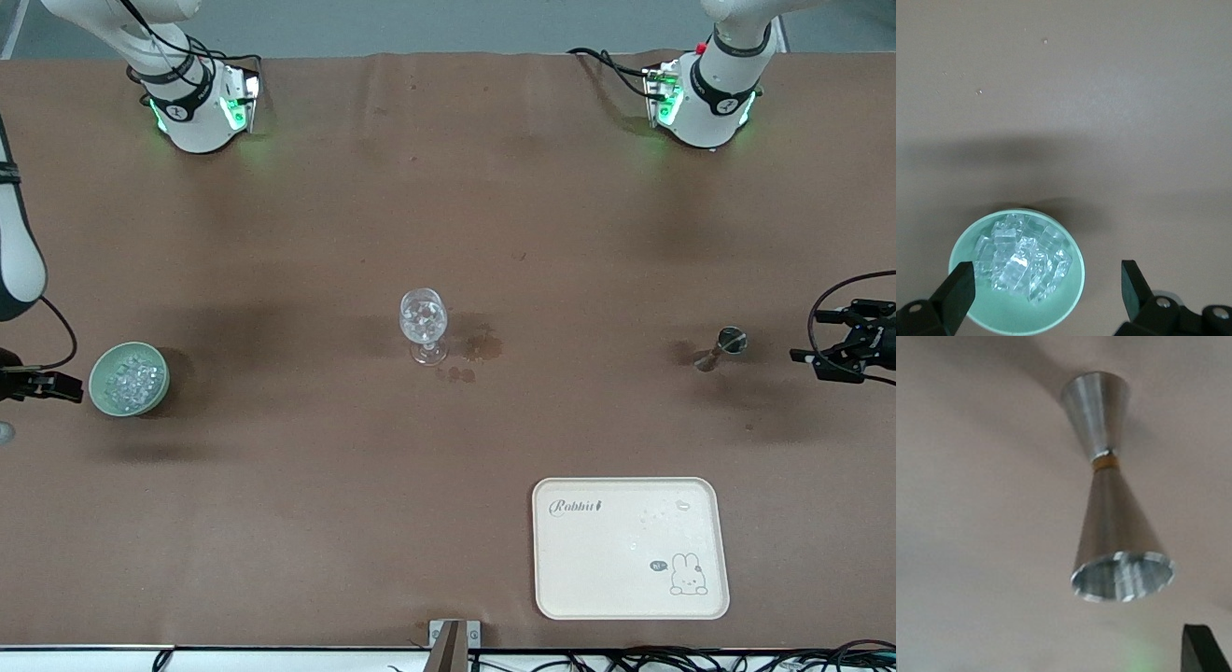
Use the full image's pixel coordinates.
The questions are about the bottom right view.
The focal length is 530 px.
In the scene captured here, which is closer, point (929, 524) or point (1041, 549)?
point (929, 524)

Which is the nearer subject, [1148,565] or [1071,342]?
[1148,565]

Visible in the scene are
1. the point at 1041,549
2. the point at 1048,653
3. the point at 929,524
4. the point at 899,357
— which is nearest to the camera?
the point at 899,357

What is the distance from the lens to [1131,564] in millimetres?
243

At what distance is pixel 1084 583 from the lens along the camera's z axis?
0.25 meters

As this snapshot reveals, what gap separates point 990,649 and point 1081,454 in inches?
15.40

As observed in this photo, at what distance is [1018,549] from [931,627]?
19.7 cm

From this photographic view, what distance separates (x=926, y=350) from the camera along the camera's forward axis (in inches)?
10.32

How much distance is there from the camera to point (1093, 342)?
26.7 centimetres

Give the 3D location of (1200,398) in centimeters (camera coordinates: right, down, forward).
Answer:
(8.2, -6.3, 31.1)

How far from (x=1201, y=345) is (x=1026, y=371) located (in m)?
0.10

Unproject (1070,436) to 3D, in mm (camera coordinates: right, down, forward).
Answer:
(4, -43, 331)

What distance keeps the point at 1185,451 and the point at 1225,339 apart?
0.10 m

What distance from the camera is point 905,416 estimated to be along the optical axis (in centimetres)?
30.2

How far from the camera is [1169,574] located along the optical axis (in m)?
0.24

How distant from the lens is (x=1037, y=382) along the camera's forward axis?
0.947 ft

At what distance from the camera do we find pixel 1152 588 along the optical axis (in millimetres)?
252
